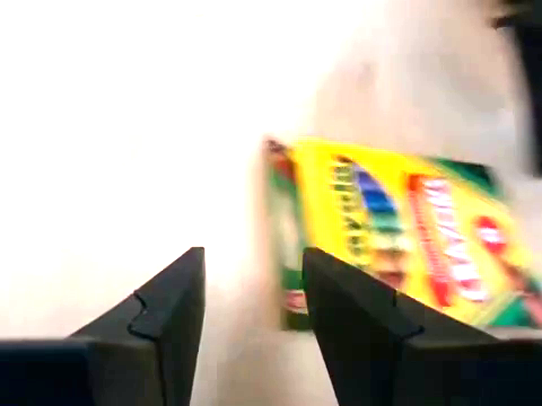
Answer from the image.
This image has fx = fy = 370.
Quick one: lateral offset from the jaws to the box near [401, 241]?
53 millimeters to the right
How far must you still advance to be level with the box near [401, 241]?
22 millimeters
